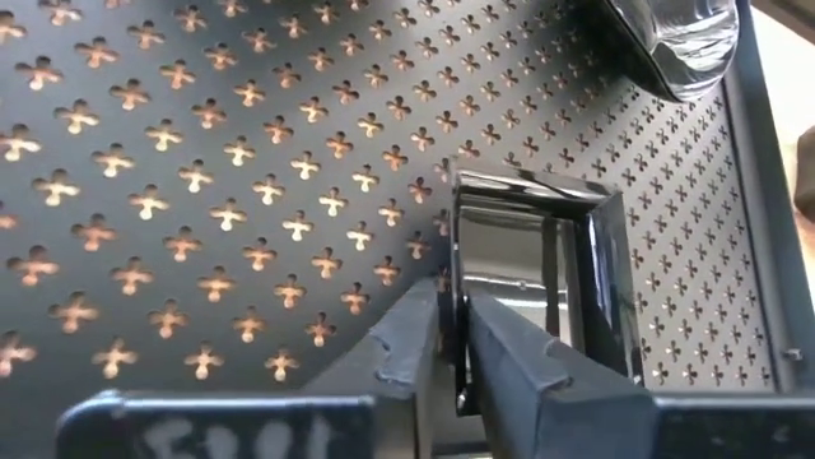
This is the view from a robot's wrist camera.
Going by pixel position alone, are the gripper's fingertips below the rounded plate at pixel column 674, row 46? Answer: Yes.
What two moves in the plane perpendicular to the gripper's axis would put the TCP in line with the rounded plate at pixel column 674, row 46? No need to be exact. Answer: Move the gripper 9 centimetres right and 7 centimetres up.
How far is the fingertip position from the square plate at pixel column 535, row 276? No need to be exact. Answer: The square plate at pixel column 535, row 276 is 3 centimetres away.
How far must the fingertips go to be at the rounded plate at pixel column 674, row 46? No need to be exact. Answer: The rounded plate at pixel column 674, row 46 is 13 centimetres away.
